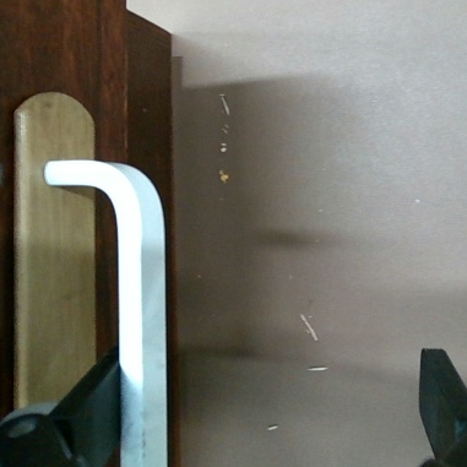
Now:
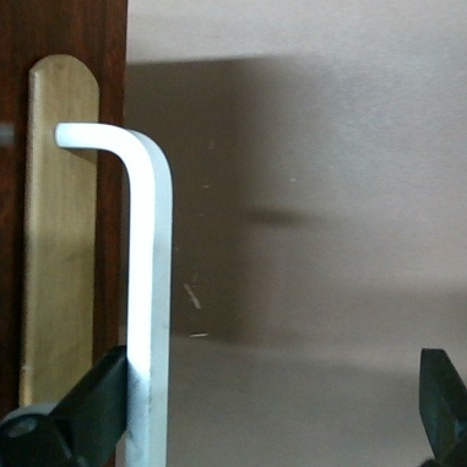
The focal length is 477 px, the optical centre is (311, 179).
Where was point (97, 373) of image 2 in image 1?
on the gripper
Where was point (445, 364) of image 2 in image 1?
on the gripper
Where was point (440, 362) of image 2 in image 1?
on the gripper
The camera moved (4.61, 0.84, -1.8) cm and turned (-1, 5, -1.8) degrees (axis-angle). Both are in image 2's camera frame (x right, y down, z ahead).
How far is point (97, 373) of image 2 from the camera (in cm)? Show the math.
In image 1: it moves with the camera, so can't triangulate
Depth ~ 13.1 cm
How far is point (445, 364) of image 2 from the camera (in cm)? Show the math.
In image 1: it moves with the camera, so can't triangulate
Depth ~ 13.4 cm
